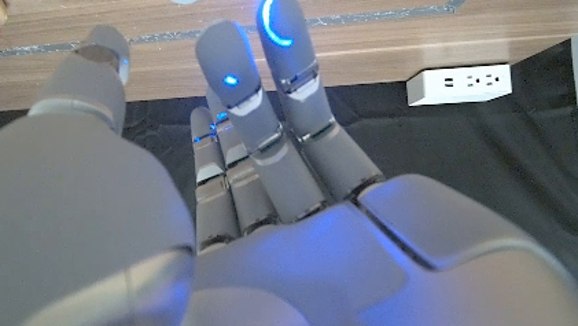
Q: Determine the physical width of the white power strip. Use cm. Answer in JSON.
A: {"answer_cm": 5.6}
